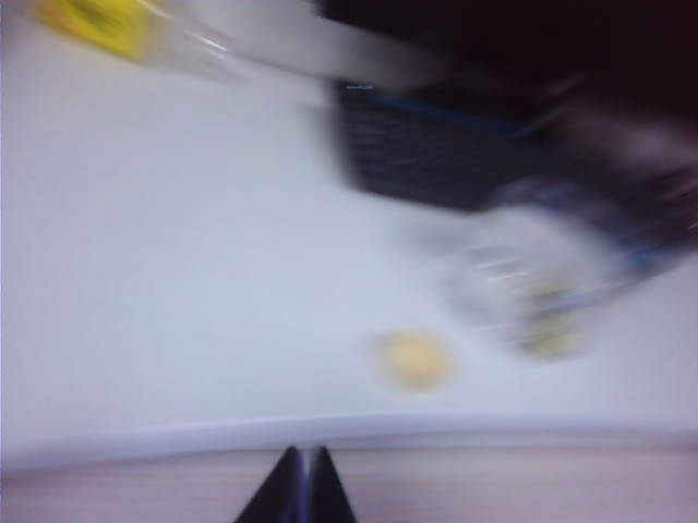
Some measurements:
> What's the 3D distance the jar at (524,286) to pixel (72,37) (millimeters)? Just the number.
418
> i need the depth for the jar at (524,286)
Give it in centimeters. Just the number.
35.8
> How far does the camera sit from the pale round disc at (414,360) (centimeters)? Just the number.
26.5
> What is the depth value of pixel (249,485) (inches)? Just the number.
9.3
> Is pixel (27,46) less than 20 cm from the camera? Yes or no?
No.
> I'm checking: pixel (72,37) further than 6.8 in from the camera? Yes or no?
Yes.
